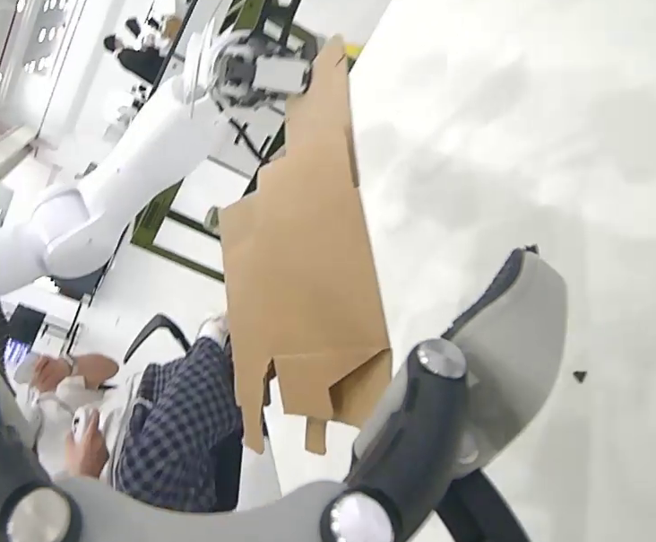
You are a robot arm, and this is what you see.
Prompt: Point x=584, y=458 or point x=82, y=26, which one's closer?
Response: Point x=584, y=458.

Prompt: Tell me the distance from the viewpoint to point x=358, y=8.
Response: Approx. 194.1 centimeters.

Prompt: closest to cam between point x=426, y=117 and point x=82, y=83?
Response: Point x=426, y=117.

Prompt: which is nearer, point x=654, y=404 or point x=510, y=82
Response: Point x=654, y=404.

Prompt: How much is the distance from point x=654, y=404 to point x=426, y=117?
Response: Approx. 33.8 centimeters.

